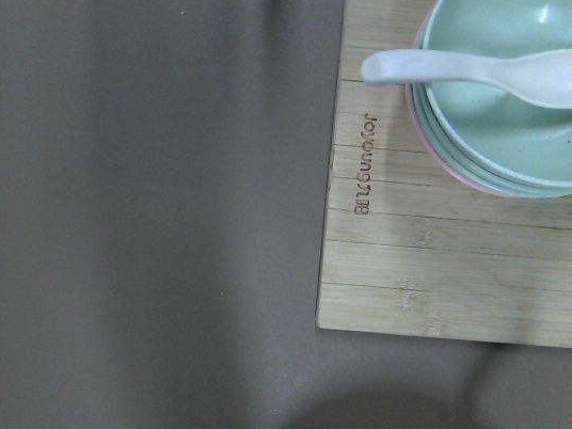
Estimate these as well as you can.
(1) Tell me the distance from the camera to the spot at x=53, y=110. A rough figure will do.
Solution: Depth: 0.36 m.
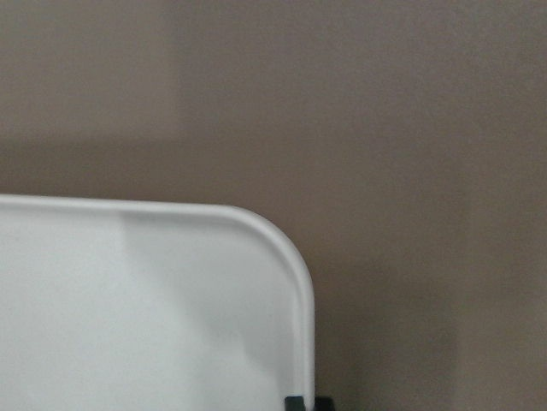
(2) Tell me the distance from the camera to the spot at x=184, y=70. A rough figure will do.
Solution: Depth: 0.18 m.
